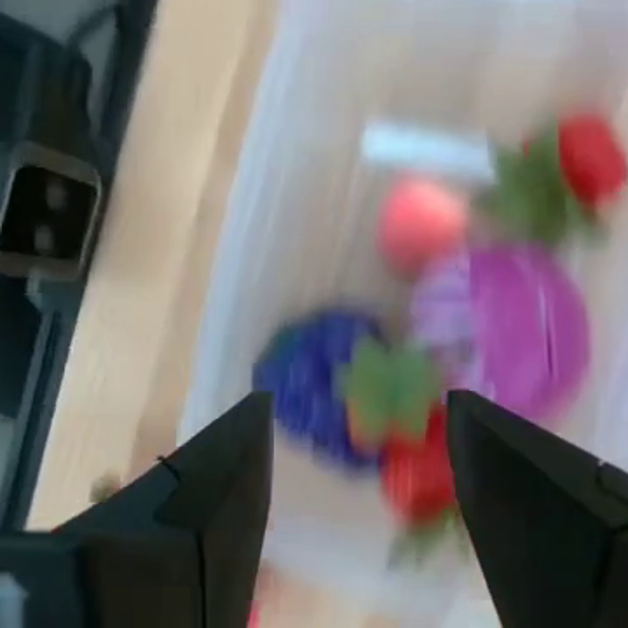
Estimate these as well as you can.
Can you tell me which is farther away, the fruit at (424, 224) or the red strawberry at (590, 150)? the fruit
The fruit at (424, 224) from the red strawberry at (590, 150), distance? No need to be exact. 2 in
